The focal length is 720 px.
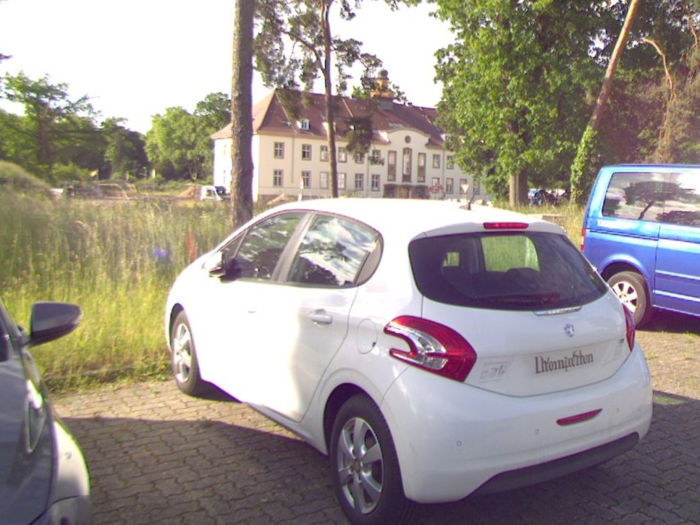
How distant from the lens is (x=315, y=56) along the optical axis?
49.4 m

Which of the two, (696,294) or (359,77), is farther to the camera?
(359,77)

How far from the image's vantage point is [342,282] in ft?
12.2

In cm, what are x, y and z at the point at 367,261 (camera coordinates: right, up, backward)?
(9, 1, -358)

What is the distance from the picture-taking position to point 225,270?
4.88m

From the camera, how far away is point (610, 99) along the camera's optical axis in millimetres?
35452

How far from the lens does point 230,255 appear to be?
5.08 metres

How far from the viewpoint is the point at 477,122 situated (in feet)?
129

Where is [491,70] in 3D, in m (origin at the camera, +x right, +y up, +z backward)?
(7.63, 10.08, -37.99)

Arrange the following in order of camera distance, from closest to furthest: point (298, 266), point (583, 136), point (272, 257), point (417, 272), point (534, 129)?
point (417, 272)
point (298, 266)
point (272, 257)
point (583, 136)
point (534, 129)

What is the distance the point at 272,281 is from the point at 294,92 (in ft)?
159

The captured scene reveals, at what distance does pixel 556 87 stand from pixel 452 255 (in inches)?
1531

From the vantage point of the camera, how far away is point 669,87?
108 feet

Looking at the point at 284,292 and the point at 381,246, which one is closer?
the point at 381,246

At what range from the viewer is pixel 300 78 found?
51766 millimetres

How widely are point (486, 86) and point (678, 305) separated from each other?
33.1 metres

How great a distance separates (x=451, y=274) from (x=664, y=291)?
542cm

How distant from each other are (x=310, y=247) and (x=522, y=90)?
115 feet

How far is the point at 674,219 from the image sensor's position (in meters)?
7.70

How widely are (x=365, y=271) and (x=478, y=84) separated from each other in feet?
123

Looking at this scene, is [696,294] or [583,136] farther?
[583,136]

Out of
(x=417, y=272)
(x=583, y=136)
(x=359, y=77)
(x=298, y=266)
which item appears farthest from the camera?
(x=359, y=77)

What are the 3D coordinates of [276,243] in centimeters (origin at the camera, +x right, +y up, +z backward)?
(-43, 11, -451)
